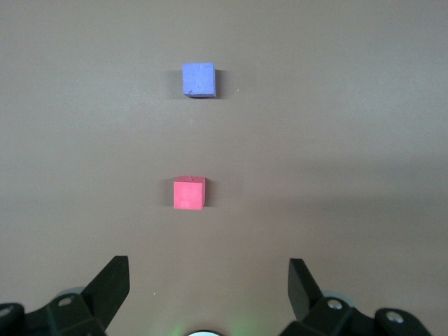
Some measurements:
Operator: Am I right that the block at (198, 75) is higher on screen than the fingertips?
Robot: Yes.
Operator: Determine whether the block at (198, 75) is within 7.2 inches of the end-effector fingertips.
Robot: No.
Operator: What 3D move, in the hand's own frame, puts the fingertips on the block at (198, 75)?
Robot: 1.8 inches to the left, 8.5 inches up and 15.2 inches forward.
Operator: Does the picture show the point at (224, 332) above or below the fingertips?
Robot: Below.
